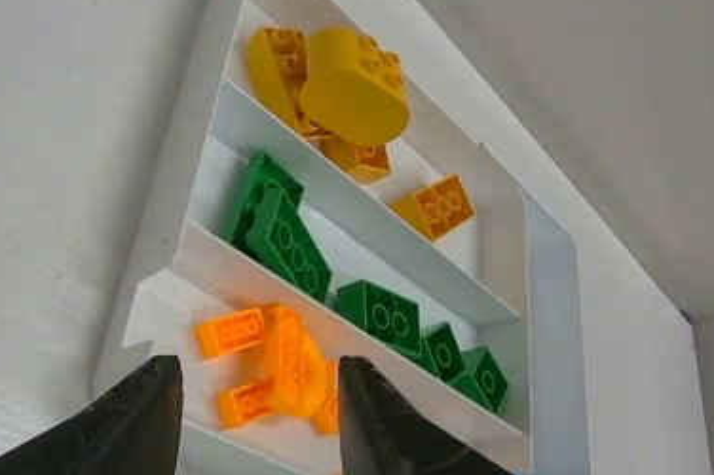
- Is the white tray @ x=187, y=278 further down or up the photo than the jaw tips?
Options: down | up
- up
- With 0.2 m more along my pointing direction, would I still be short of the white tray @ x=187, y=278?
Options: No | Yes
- No
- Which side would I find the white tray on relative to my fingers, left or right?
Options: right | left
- left
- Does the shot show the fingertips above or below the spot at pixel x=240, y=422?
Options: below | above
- above
